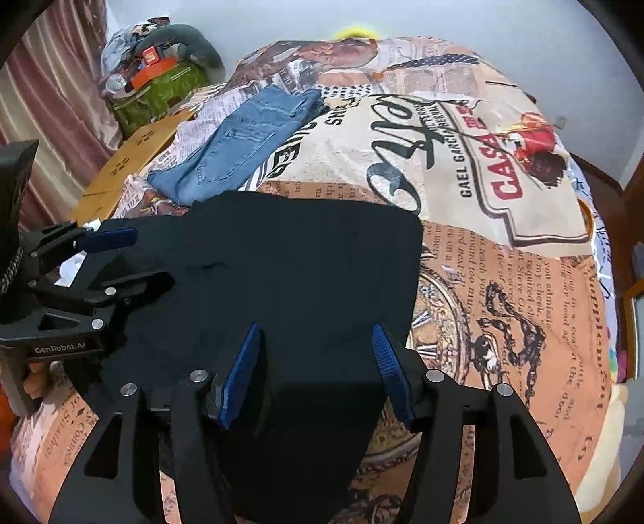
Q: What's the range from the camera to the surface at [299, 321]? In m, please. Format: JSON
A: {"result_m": 0.128}
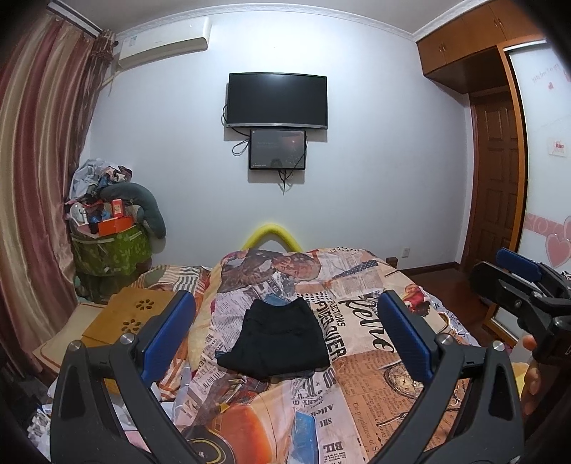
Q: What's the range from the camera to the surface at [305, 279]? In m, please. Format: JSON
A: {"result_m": 0.831}
